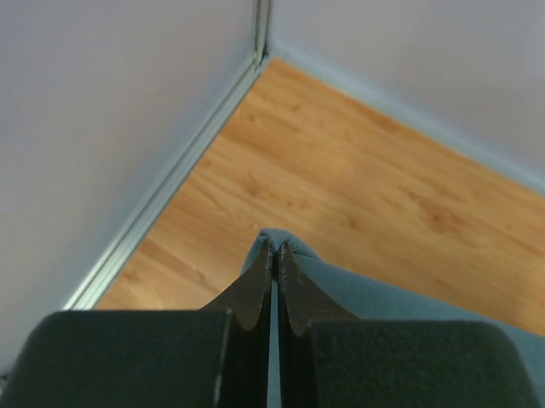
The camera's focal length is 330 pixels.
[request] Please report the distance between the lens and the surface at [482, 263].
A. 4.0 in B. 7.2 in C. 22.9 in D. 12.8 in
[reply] C.
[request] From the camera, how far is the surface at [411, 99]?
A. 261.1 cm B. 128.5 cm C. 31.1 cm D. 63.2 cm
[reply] D.
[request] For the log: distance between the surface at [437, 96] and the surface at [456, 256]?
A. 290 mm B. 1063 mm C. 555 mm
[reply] A.
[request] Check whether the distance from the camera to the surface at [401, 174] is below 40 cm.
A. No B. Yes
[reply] A.
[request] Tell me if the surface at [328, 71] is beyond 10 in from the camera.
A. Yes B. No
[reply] A.
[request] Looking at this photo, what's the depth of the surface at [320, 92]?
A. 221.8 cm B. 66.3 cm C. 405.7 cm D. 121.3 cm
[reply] B.
